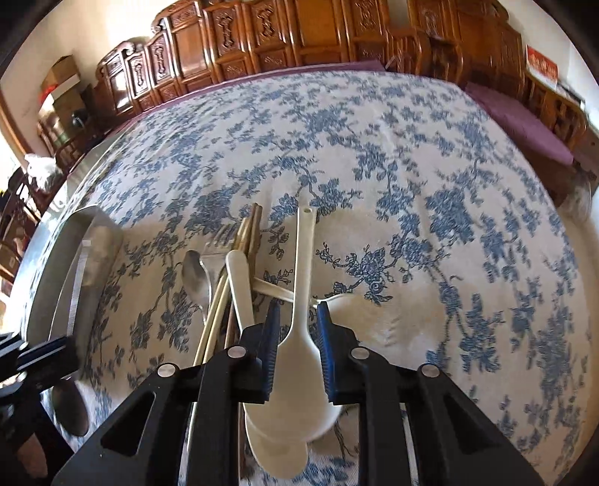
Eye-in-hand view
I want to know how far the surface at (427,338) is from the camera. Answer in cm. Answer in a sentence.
In this image, the depth of the surface at (427,338) is roughly 12.6 cm.

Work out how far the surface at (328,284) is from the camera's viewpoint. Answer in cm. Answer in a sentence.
The surface at (328,284) lies at roughly 16.0 cm from the camera.

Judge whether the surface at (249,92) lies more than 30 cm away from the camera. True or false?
true

